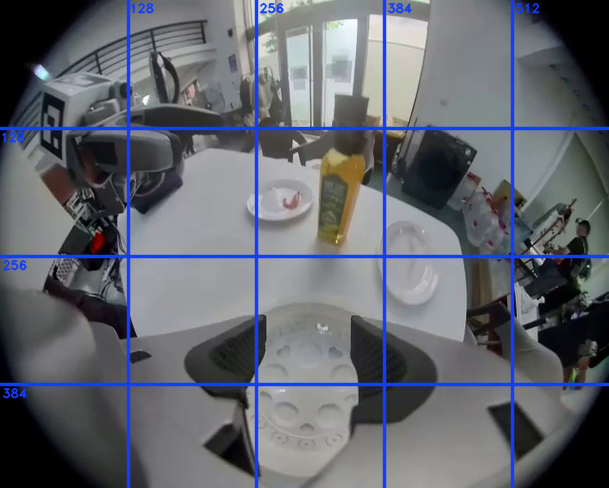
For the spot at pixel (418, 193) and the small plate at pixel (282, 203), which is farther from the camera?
the spot at pixel (418, 193)
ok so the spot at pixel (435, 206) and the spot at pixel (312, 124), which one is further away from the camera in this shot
the spot at pixel (312, 124)
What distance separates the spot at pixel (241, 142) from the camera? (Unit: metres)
about 3.45 m
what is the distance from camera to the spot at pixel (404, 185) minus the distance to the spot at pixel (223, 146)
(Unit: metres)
about -1.73 m
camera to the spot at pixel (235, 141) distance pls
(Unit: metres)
about 3.60 m
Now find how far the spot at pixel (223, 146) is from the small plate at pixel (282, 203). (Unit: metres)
about 5.00 m
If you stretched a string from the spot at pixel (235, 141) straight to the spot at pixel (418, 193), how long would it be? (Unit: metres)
about 4.92 m
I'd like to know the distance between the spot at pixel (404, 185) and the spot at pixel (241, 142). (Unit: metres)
about 4.32 m
